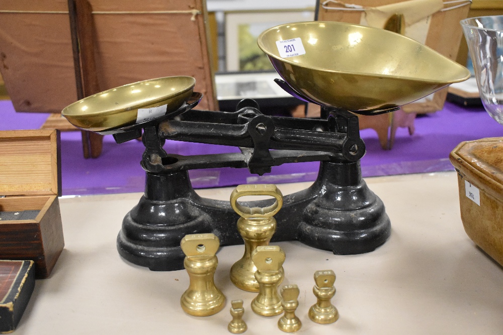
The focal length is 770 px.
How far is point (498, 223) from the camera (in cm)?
85.6
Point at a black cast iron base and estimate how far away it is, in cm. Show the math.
Location: (298, 217)
Opposite edges: (123, 225), (383, 209)
Size in the image = sqrt((383 - 123)**2 + (225 - 209)**2) = 260 px
True size ~ 31.0 cm
Depth = focal length * true size / size in the image = 770 * 31.0 / 260 = 91.8 cm
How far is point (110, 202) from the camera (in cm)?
109.3
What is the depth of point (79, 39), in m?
1.190
